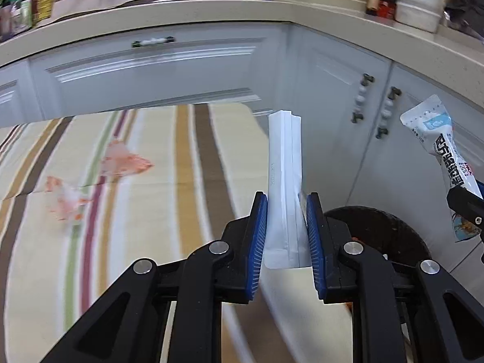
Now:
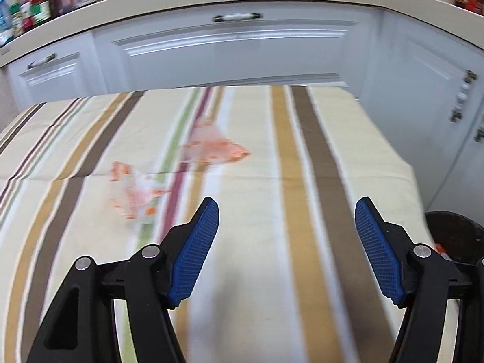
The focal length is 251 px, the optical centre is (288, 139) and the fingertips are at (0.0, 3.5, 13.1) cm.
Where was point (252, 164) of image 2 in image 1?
[155, 173]
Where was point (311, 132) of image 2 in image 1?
[205, 143]
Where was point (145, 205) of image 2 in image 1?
[73, 211]
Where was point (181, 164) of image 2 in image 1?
[100, 177]
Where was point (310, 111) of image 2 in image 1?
[207, 126]
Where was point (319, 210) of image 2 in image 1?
[205, 206]
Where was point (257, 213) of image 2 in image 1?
[156, 211]
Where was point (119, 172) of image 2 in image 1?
[52, 184]
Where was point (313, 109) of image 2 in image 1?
[210, 124]
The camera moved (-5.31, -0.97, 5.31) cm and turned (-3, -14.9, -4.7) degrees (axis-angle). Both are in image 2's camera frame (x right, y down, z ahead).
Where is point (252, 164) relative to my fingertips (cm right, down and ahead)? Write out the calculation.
Same point in image 1: (155, 173)
Lens distortion: too large to triangulate
Estimated depth ≈ 26.0 cm
Right of the camera = (x - centre x) × depth / focal length = (252 - 288) × 26.0 / 251 = -3.7 cm
Down from the camera = (y - centre y) × depth / focal length = (164 - 139) × 26.0 / 251 = 2.6 cm
From the fingertips = (right, down, depth) - fingertips = (-3.7, 2.6, 26.0) - (0.0, 3.5, 13.1) = (-3.7, -0.9, 12.9) cm
Between the fingers? no
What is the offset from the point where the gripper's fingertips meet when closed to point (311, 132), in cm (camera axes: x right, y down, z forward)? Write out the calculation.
Same point in image 1: (205, 143)
Lens distortion: too large to triangulate
Estimated depth ≈ 31.1 cm
Right of the camera = (x - centre x) × depth / focal length = (311 - 288) × 31.1 / 251 = 2.8 cm
Down from the camera = (y - centre y) × depth / focal length = (132 - 139) × 31.1 / 251 = -0.9 cm
From the fingertips = (right, down, depth) - fingertips = (2.8, -0.9, 31.1) - (0.0, 3.5, 13.1) = (2.8, -4.4, 18.0) cm
Between the fingers? no
